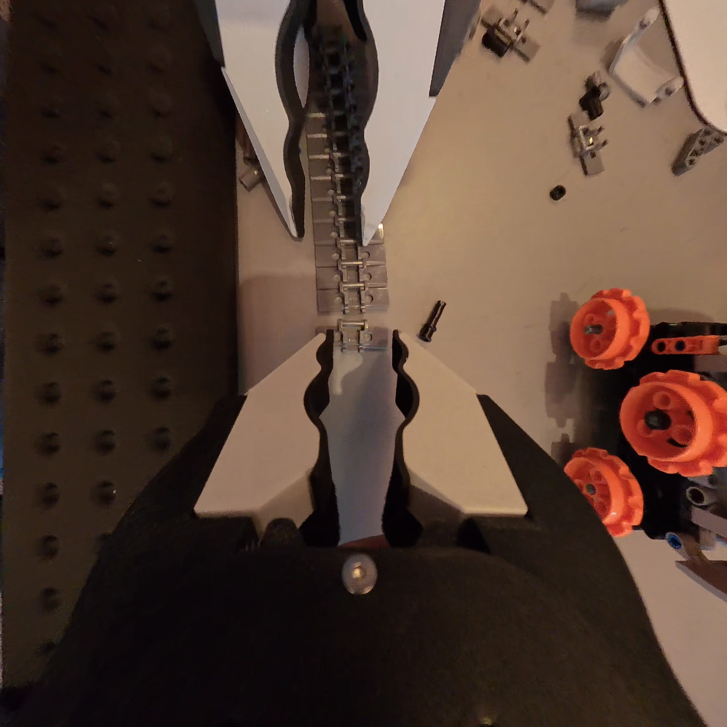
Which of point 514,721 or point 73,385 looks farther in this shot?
point 73,385

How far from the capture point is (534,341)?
0.18 m

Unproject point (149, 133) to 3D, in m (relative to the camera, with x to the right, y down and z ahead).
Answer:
(-0.100, -0.107, 0.142)

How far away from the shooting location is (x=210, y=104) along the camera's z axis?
15.0 centimetres

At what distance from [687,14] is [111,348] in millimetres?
389

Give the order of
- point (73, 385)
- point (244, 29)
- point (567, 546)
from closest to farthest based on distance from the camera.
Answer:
point (567, 546)
point (244, 29)
point (73, 385)

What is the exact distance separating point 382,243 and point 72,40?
16.9cm

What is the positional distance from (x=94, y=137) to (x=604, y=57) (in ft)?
0.96

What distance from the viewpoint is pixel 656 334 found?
0.15m

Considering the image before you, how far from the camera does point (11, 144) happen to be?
0.445 ft

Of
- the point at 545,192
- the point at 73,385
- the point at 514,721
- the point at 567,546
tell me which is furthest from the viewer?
the point at 545,192

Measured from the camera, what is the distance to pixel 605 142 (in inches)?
7.12

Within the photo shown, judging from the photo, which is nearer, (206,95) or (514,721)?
(514,721)

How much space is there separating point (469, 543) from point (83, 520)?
0.16m

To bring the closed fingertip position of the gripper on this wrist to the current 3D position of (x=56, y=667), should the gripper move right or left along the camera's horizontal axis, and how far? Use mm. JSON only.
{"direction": "left", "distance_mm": 43}

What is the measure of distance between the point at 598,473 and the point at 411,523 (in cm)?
9.5

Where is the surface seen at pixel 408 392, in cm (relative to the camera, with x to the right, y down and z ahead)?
(1.5, 1.0, 10.2)

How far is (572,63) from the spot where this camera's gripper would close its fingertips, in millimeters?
217

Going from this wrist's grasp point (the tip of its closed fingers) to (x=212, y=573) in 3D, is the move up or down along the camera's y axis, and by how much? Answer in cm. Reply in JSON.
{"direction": "down", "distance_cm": 4.9}

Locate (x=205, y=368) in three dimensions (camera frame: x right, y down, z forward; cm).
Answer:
(-7.2, 0.2, 14.0)

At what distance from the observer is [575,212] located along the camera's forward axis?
18.3 cm

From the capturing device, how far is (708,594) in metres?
0.18

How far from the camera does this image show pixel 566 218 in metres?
0.18

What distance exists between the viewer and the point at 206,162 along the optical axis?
147 mm

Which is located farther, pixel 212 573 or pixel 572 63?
pixel 572 63

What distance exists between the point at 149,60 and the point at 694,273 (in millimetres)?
320

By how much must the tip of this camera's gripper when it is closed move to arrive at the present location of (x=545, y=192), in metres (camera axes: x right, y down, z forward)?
(0.108, -0.087, 0.030)
